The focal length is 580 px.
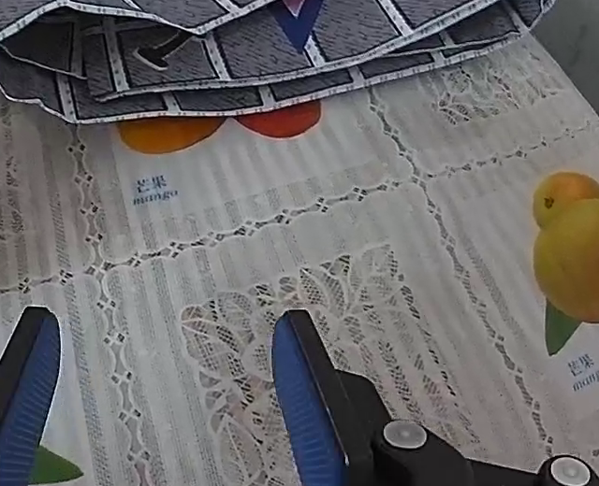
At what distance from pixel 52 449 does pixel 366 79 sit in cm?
18.3

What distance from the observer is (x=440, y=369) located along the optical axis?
18.5 centimetres

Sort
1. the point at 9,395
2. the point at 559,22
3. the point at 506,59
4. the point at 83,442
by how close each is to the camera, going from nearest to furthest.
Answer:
the point at 9,395 < the point at 83,442 < the point at 506,59 < the point at 559,22

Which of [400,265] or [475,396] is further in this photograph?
[400,265]

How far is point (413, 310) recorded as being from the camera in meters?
0.195

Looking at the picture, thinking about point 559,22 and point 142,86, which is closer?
point 142,86

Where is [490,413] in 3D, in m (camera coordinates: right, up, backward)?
(0.065, -0.056, -0.178)

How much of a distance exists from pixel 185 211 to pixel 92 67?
68mm

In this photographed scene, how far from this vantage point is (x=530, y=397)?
0.181 m

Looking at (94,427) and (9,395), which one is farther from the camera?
(94,427)

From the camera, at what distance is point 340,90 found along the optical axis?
23.1cm

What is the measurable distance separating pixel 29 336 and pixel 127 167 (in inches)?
4.97

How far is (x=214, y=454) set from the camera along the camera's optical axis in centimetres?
16.5

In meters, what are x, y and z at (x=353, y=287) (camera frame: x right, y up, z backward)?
(0.019, -0.015, -0.197)

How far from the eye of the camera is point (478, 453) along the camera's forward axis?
0.561 feet

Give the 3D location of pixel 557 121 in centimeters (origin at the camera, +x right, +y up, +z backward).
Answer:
(12.1, 5.1, -24.4)

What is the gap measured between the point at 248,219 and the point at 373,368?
7.0 centimetres

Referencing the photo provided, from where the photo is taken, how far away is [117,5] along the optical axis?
0.633 ft

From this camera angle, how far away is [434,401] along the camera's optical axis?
0.179 m

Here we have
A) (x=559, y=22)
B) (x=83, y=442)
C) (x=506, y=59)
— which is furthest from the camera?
(x=559, y=22)

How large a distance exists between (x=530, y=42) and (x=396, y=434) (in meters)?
0.251

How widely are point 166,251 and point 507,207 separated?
132mm

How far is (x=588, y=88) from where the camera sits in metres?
0.403
